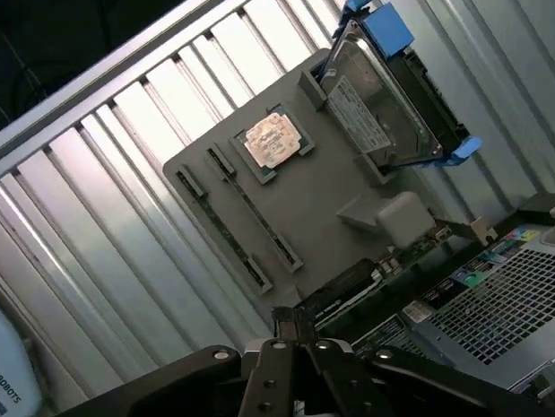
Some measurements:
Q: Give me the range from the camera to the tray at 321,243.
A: 35.5 cm.
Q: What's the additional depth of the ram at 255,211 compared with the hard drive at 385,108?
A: 11.8 cm.
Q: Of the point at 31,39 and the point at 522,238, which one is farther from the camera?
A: The point at 31,39.
